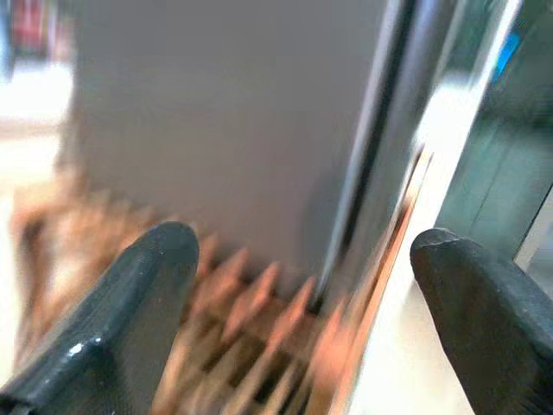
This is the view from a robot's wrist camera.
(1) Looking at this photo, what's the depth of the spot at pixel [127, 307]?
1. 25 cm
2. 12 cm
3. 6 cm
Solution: 3. 6 cm
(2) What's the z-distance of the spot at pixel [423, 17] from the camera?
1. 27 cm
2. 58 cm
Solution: 1. 27 cm
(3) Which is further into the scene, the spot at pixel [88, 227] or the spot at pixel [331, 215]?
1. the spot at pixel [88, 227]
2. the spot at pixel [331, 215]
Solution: 1. the spot at pixel [88, 227]
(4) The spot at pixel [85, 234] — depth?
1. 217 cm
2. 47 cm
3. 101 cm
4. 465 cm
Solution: 2. 47 cm
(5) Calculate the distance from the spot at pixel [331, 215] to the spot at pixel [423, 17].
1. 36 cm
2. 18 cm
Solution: 2. 18 cm
